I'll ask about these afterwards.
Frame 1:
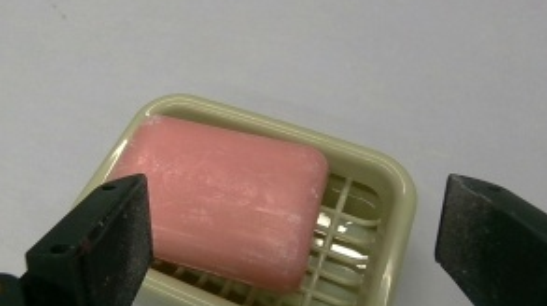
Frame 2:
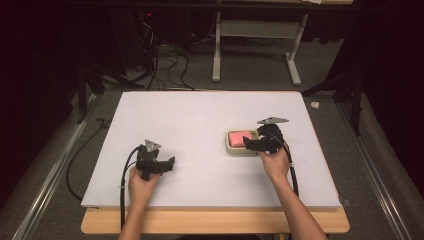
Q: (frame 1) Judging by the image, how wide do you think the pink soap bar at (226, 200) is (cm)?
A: 5.3 cm
